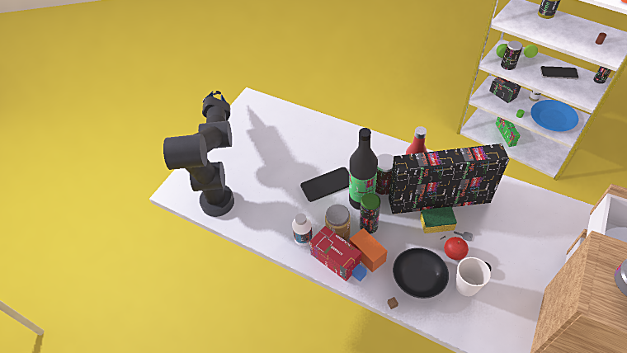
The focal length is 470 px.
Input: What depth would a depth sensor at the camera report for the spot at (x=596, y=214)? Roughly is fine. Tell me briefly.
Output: Approximately 4 feet.
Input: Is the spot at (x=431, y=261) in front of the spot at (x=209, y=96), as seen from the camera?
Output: yes
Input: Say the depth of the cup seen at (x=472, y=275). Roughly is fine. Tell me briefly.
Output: 4 feet or so.
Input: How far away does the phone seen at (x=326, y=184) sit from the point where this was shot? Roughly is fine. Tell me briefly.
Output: About 5 feet from the camera.
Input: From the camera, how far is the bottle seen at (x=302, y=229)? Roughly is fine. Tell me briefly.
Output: Looks like 4 feet.
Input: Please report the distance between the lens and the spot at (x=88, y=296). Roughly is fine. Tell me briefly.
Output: 7 feet from the camera.
